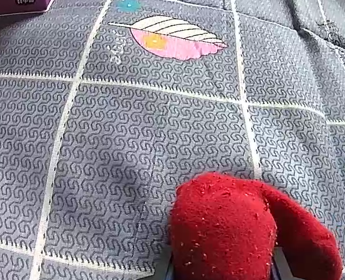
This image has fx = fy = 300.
What's the camera's distance to the red sock at pixel (233, 249), in cm? A rough figure will do. Number only.
Answer: 9
How far back is point (333, 166) relative to point (149, 188), as seen by the camera, in cm? A rough figure will do. Number only.
Answer: 2
Need the camera-distance difference: point (223, 16) minus point (137, 197). In cm, please. A rough figure will do. Number only.
Answer: 9
In this picture, how far from the camera is point (270, 81), in cm? A rough figure will do. Number only.
Answer: 19
